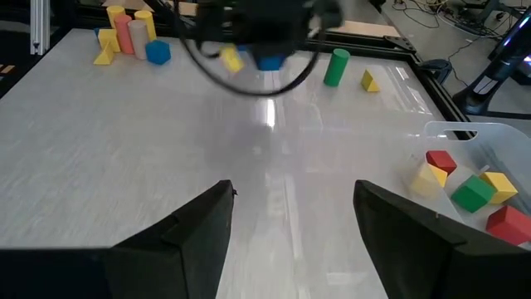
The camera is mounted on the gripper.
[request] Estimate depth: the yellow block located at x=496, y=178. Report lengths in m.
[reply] Looks like 0.35 m.
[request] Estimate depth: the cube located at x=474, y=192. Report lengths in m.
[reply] Looks like 0.34 m.
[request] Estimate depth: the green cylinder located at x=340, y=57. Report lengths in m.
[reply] Looks like 0.48 m.
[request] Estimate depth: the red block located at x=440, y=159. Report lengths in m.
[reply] Looks like 0.37 m.
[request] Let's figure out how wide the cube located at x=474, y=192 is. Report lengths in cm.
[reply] Close to 4 cm.
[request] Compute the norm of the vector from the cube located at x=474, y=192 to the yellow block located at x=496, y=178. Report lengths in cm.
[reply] Somewhere around 5 cm.
